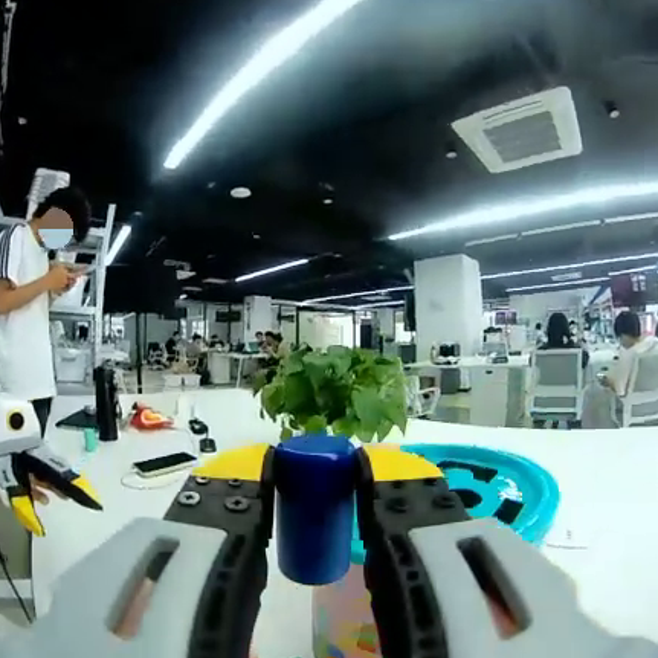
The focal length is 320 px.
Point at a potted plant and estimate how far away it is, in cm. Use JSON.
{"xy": [344, 391], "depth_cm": 64.5}
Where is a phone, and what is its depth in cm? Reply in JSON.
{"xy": [161, 464], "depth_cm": 64.2}
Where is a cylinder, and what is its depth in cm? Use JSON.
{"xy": [313, 464], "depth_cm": 9.8}
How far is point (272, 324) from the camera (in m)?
6.260
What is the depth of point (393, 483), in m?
0.082
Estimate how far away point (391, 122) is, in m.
2.226
